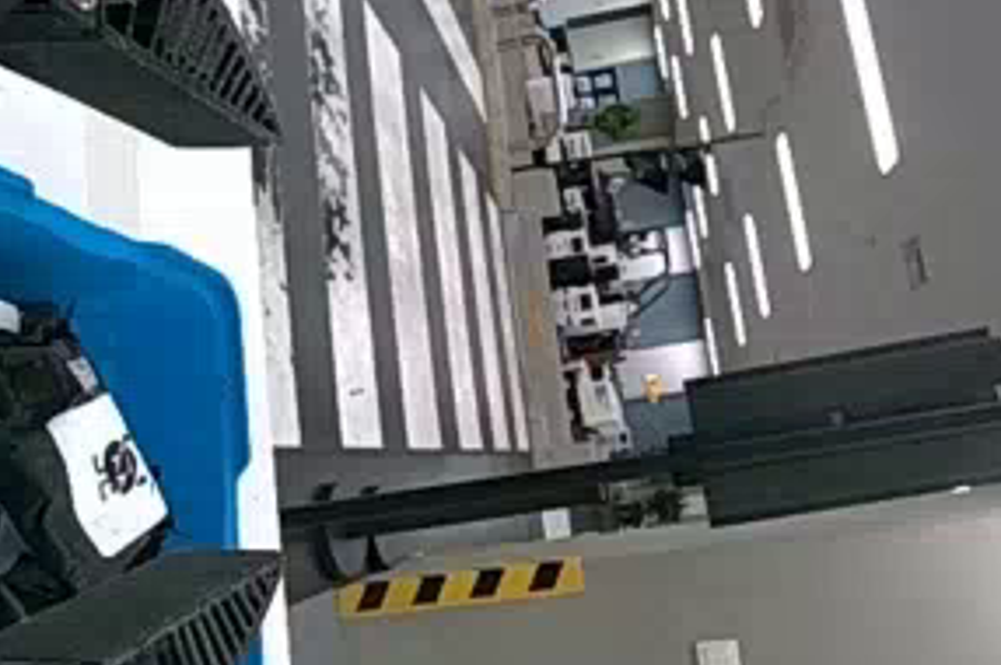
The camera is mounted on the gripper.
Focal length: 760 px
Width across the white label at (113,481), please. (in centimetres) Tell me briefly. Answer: Something like 3.5 cm.
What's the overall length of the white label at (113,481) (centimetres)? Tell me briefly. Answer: Best guess, 6.6 cm.
